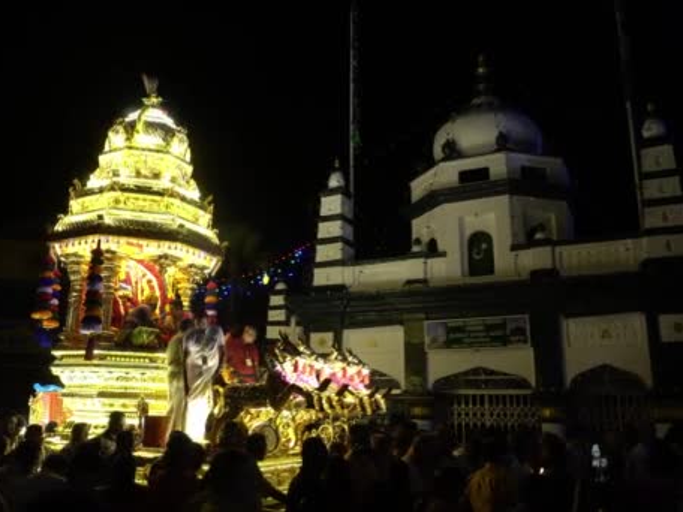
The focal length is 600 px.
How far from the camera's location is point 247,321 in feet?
101

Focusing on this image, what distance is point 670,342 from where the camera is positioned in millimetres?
18431

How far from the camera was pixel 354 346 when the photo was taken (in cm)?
2245

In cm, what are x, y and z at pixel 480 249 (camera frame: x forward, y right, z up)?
(2235, 509, 25)

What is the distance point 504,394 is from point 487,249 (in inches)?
207

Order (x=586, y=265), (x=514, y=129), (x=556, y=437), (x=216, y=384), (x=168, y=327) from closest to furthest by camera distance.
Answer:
(x=556, y=437) → (x=216, y=384) → (x=168, y=327) → (x=586, y=265) → (x=514, y=129)

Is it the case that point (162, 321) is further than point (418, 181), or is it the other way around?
point (418, 181)

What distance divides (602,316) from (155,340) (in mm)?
15040

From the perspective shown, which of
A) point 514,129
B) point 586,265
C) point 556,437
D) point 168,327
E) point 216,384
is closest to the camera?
point 556,437

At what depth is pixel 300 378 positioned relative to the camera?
384 inches

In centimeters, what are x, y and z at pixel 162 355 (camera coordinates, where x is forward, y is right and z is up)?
(972, -297, -165)

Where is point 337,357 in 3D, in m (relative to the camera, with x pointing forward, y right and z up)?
(11.55, -0.08, -1.96)

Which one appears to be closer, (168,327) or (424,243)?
(168,327)

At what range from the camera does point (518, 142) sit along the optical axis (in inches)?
945

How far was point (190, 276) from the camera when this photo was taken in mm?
12042

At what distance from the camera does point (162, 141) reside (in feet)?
38.3

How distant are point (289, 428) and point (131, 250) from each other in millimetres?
4595

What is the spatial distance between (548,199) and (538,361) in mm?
6304

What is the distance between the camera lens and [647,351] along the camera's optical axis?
735 inches

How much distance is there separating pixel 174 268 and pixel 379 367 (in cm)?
1164

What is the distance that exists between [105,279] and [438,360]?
13568mm

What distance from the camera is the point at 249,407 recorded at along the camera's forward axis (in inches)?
338

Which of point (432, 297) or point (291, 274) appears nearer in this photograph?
point (432, 297)
